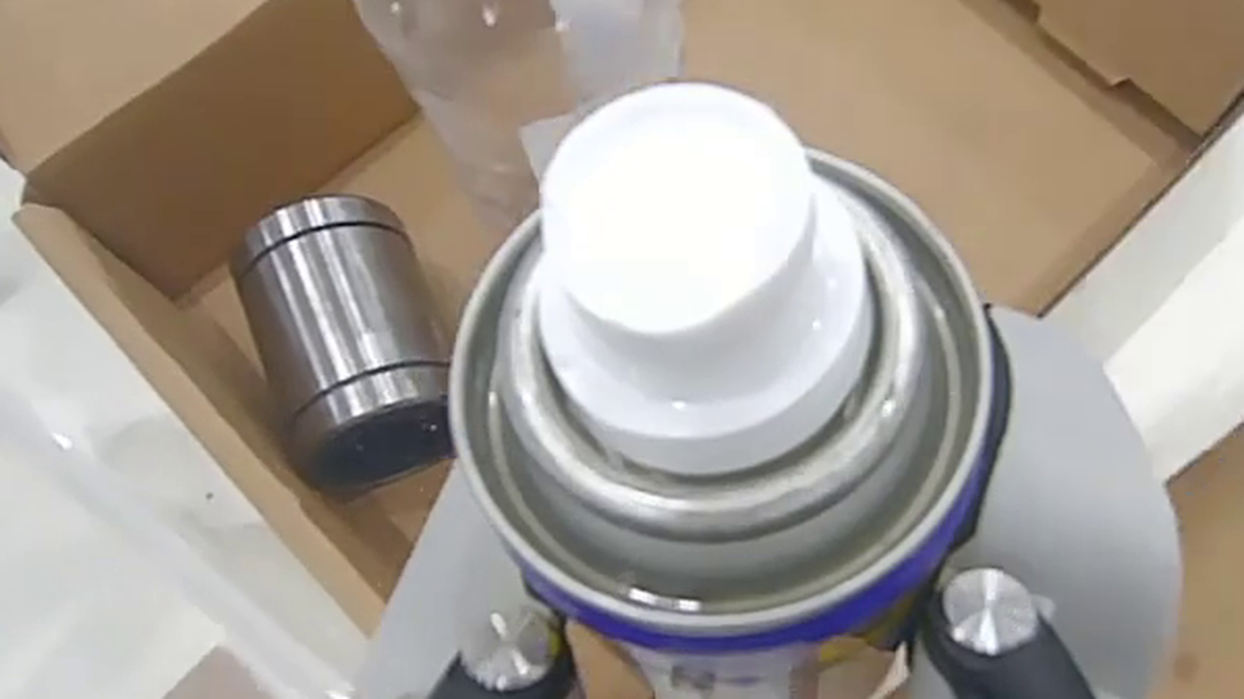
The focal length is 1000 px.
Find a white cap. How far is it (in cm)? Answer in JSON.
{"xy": [703, 318], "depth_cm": 6.1}
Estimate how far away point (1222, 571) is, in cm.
29.5
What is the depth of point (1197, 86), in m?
0.32
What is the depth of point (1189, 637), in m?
0.29
